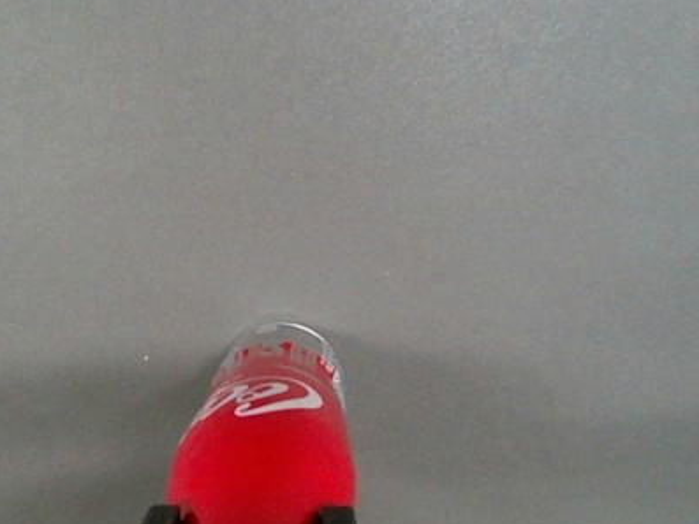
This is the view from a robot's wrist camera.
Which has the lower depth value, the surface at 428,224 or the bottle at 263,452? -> the bottle at 263,452
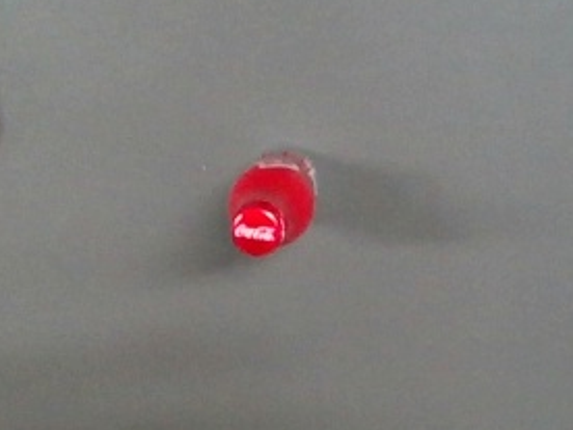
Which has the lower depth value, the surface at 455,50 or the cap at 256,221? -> the cap at 256,221
